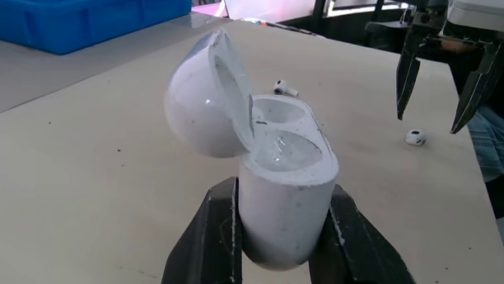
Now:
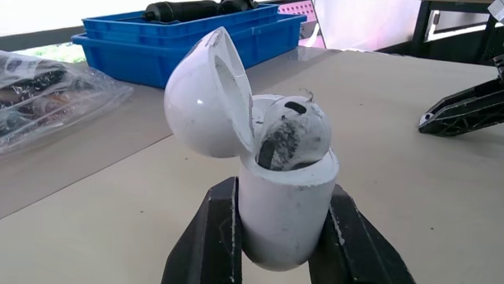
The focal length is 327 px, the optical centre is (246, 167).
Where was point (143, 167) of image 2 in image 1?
out of view
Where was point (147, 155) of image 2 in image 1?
[6, 118]
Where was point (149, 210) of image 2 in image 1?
[0, 172]
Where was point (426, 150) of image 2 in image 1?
hidden
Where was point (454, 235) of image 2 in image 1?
hidden
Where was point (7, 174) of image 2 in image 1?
out of view
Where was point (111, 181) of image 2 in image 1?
out of view
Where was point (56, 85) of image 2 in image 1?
out of view
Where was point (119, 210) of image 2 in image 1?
out of view
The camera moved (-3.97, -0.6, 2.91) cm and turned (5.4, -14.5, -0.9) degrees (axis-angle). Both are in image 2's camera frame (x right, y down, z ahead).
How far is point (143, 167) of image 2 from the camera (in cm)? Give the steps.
Match in image 1: out of view, so can't triangulate
Depth ≈ 25.9 cm
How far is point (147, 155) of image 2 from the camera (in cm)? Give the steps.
Match in image 1: (6, 118)
Lens distortion: too large to triangulate
Depth ≈ 27.5 cm
